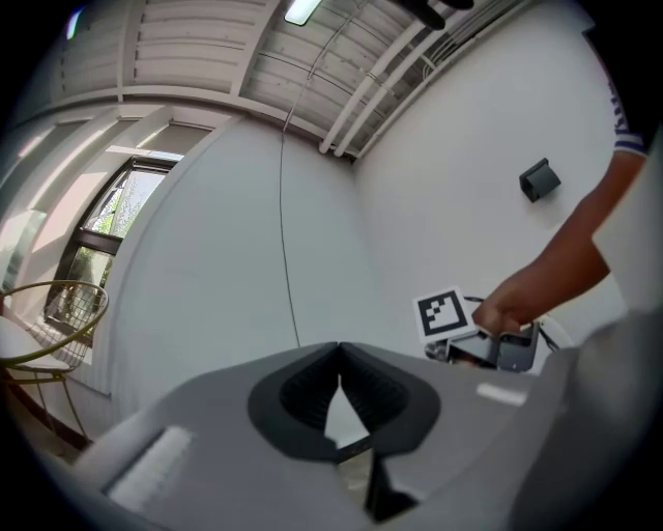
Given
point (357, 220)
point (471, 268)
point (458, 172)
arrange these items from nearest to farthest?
1. point (471, 268)
2. point (458, 172)
3. point (357, 220)

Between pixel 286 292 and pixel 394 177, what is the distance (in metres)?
1.259

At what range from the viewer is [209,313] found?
0.526 m

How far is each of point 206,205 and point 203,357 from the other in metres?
0.735

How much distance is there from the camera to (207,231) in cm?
63.9

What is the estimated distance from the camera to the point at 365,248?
1.211 metres

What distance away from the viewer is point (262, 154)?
41.68 inches

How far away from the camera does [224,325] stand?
1.773ft

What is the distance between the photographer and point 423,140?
990 mm

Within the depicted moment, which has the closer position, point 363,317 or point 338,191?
point 363,317

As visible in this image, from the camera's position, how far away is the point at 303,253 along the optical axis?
0.884 metres

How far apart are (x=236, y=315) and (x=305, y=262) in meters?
0.442

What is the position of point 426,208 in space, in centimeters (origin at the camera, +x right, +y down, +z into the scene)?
(62.8, -38.0, 93.2)

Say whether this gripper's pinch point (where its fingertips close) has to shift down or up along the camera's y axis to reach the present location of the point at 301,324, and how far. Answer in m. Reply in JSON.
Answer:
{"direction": "down", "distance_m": 0.229}

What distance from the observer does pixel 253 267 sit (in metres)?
0.703

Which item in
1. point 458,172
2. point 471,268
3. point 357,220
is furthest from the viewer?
point 357,220

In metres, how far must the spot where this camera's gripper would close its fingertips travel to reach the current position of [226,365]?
0.664

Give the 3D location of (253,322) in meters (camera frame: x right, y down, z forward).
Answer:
(-0.343, 0.244, 0.607)

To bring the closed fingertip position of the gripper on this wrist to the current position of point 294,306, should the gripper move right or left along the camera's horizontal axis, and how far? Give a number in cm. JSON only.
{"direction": "left", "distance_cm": 19.5}

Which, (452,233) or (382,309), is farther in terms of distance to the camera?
(382,309)

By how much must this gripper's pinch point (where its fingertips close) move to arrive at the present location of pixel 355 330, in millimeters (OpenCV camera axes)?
(122, 322, 746)

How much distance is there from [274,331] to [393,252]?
925 mm

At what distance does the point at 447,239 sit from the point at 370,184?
38.23 inches

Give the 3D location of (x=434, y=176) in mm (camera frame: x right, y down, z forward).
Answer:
(711, -622, 900)

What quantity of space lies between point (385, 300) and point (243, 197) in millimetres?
1150

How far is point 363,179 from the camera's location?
1.553 m

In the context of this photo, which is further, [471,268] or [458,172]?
[458,172]
